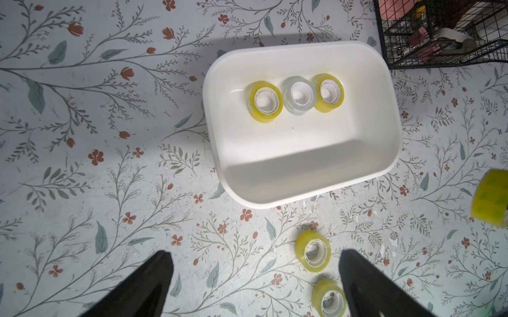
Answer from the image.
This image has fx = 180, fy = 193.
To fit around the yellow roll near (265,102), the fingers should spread 0.050 m.
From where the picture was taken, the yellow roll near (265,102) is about 0.261 m away.
